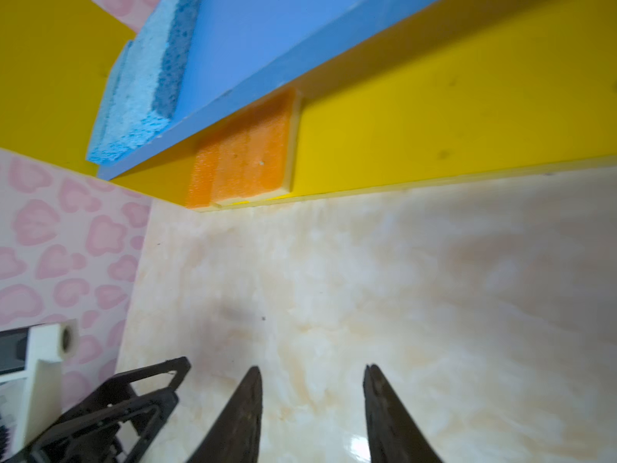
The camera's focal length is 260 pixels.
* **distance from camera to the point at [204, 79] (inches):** 6.0
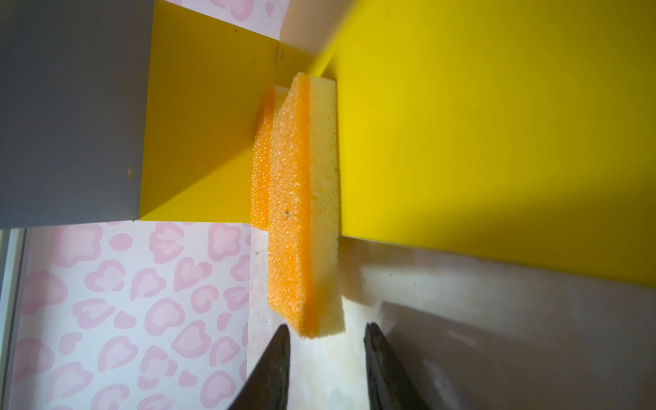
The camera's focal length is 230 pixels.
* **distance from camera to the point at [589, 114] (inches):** 1.4
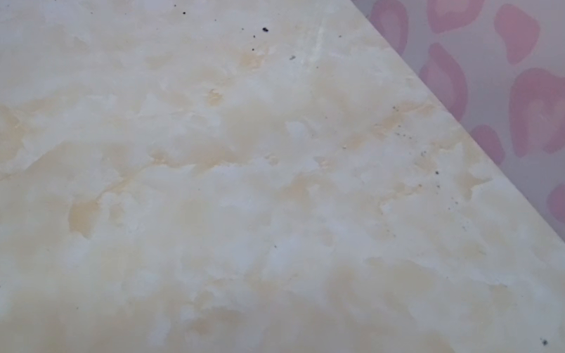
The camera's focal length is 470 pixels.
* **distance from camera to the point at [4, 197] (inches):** 8.4
